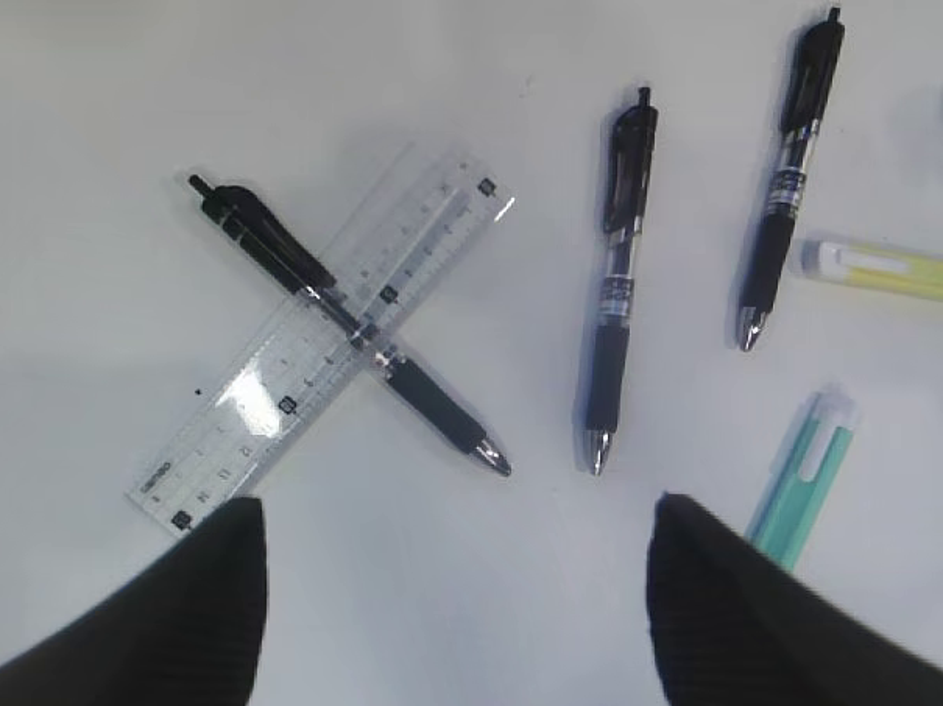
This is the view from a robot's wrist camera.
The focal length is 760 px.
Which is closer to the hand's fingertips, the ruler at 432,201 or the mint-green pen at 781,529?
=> The ruler.
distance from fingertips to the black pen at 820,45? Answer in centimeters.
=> 28 centimetres.
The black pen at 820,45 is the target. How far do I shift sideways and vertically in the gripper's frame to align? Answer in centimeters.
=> Right by 15 centimetres and up by 7 centimetres.
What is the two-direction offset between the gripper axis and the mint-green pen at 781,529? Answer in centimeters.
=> Right by 12 centimetres and down by 9 centimetres.
